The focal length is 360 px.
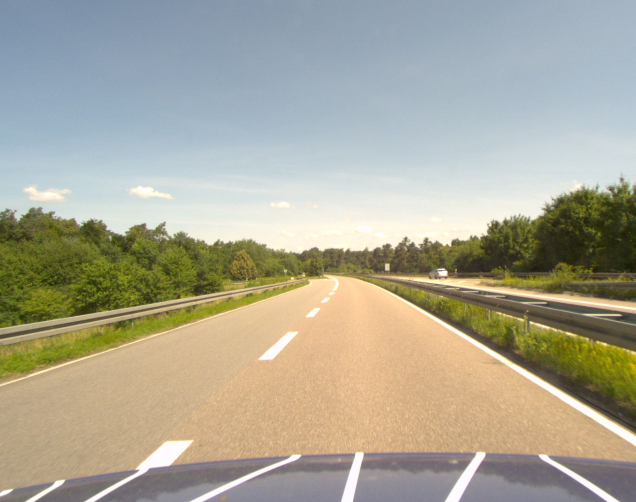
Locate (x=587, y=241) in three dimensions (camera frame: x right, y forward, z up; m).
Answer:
(24.33, 29.66, 0.90)

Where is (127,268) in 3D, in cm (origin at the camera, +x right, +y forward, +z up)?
(-2025, 4170, -206)

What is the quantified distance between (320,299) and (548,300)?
11902 millimetres

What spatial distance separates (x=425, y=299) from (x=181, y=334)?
1019 cm

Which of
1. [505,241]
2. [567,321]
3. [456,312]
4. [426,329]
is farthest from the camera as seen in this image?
[505,241]

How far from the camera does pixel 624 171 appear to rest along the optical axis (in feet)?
83.8

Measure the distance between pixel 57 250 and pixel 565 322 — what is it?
59.8m

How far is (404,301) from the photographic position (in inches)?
689

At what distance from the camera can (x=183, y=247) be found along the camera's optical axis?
5124cm

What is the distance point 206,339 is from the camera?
9801 millimetres

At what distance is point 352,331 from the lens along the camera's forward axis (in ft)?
31.5

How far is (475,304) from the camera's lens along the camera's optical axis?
28.8 ft

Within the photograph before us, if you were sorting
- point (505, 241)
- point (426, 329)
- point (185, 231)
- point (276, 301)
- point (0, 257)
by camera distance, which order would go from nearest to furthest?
point (426, 329) < point (276, 301) < point (505, 241) < point (0, 257) < point (185, 231)

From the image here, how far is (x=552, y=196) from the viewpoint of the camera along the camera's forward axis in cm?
3367

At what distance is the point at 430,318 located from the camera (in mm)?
11057

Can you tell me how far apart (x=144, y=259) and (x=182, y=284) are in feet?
30.9

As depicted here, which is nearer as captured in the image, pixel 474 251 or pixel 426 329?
pixel 426 329

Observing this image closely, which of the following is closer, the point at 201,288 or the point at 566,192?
the point at 566,192

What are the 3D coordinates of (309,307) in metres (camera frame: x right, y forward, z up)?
(-0.28, 16.70, -2.67)

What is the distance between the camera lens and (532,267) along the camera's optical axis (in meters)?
38.4

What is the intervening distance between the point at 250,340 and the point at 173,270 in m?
42.9

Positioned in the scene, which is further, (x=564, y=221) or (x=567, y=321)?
(x=564, y=221)

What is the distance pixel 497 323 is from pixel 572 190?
108 feet
